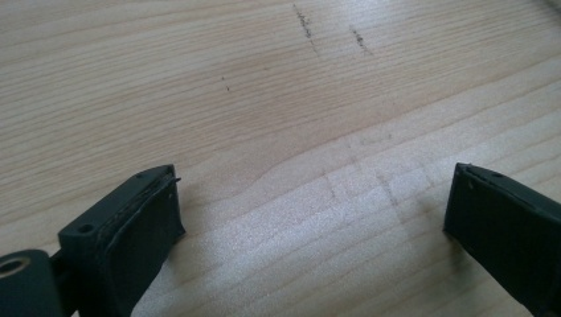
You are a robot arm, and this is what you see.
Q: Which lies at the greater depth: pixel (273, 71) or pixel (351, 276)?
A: pixel (273, 71)
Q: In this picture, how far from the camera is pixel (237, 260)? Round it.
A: 9 centimeters
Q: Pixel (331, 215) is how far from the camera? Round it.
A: 10 centimeters
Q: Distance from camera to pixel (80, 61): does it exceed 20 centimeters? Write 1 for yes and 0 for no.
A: 0
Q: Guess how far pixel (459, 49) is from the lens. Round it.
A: 13 centimeters
